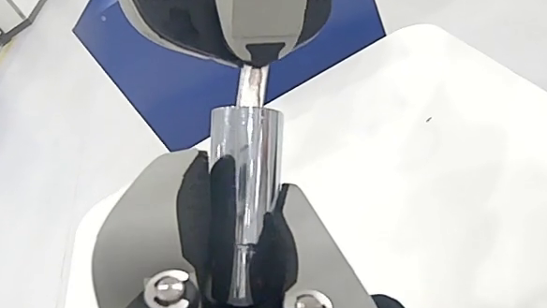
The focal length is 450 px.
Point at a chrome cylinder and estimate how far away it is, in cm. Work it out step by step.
Location: (246, 132)
Opposite edges: (213, 184), (278, 188)
Size in pixels = √((278 - 213)² + (188 - 184)²) = 65 px
Actual size ≈ 1.6 cm
Distance = focal length · actual size / size in pixels = 450 · 1.6 / 65 = 11.1 cm
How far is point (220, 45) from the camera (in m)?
0.117
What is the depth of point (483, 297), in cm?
33.2
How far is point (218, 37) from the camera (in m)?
0.116
